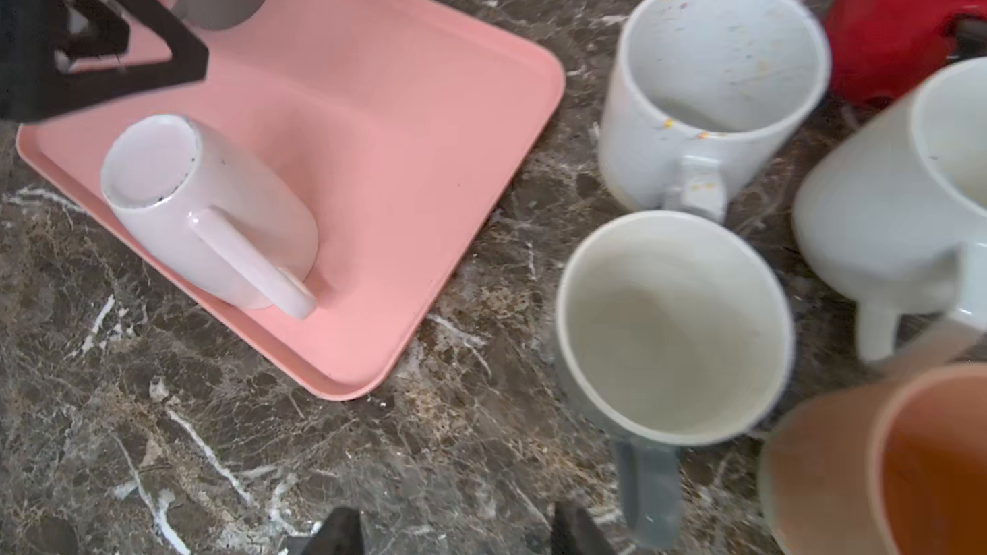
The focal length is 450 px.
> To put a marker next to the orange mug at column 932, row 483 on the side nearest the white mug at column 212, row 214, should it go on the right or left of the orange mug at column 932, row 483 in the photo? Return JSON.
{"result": "left"}
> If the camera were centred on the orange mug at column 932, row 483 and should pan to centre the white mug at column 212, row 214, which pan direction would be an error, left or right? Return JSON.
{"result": "right"}
